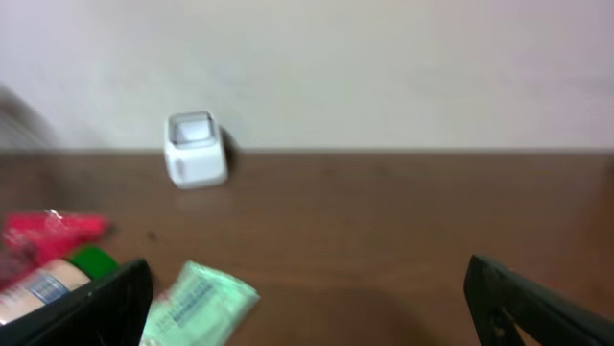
how much further forward from the jaw tips to the pale packet at (196, 298)
Answer in cm.

13.7 cm

Sideways move to line up with the pale packet at (196, 298), please. Answer in cm.

9.9 cm to the left

